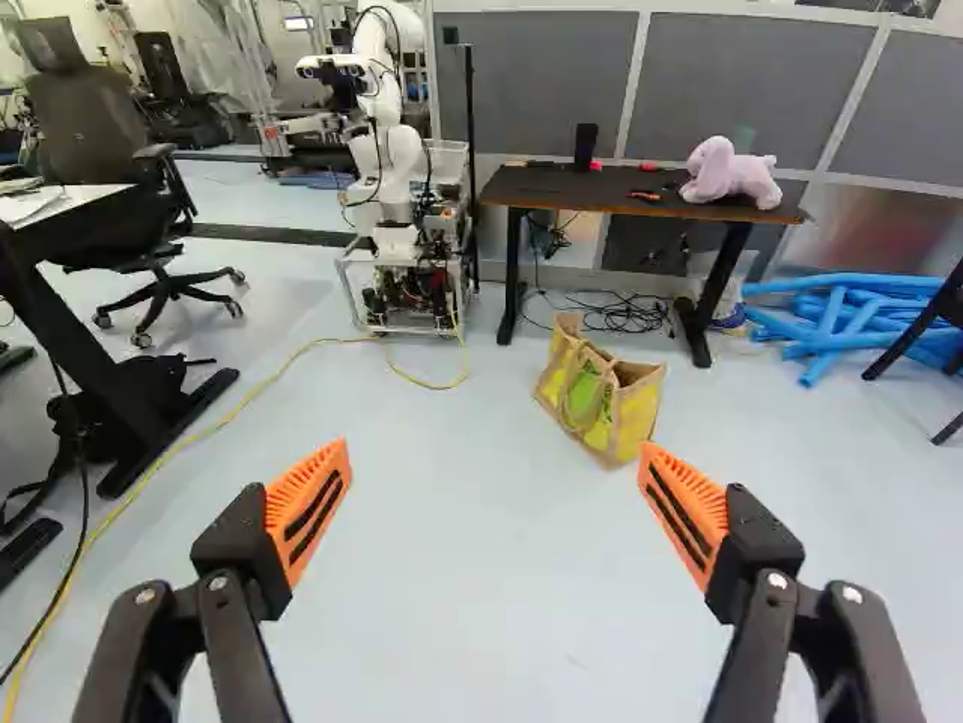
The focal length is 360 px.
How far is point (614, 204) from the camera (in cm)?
122.4
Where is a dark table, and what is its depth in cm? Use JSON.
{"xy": [557, 189], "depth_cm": 133.7}
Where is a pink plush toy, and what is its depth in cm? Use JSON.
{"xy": [730, 173], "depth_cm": 114.7}
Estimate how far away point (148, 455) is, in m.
1.167
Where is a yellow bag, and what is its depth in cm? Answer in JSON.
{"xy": [632, 414], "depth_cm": 107.8}
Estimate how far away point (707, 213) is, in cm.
116.0
